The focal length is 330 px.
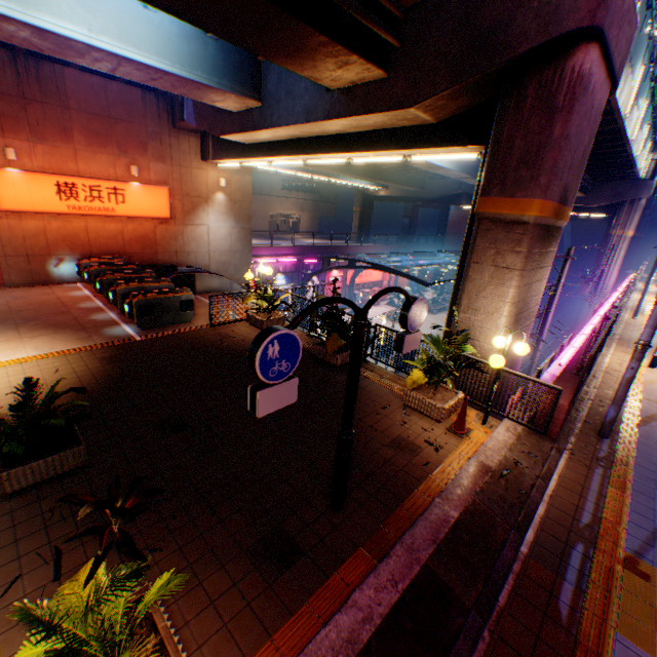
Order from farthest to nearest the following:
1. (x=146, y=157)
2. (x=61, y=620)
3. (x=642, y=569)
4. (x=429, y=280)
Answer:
(x=429, y=280), (x=146, y=157), (x=642, y=569), (x=61, y=620)

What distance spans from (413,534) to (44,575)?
4.63 meters

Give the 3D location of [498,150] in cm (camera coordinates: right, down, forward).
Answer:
(382, -400, 738)

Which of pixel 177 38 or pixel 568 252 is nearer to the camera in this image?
pixel 177 38

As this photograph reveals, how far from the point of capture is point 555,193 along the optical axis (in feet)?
24.0

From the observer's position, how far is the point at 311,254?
31.8 m

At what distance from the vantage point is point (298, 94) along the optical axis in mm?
10469

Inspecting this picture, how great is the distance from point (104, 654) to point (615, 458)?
9188mm

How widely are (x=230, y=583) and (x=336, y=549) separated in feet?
4.54

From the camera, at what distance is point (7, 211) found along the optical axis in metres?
13.2

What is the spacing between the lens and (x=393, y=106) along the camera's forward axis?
8328 mm

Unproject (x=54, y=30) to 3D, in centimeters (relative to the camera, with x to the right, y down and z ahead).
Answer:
(-643, -700, 771)

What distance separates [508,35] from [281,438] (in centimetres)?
908

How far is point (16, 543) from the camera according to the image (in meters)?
4.17

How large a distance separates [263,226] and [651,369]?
47700 millimetres

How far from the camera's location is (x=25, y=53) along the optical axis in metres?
13.1

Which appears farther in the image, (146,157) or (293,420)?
(146,157)

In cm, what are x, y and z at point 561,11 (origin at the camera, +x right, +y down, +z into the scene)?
(414, -564, 585)

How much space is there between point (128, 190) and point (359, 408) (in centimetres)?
1579

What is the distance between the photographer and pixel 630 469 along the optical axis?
22.3ft

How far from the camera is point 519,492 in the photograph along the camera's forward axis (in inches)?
230

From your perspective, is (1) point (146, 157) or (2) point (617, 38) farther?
(1) point (146, 157)

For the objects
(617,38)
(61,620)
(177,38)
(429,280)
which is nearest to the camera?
(61,620)
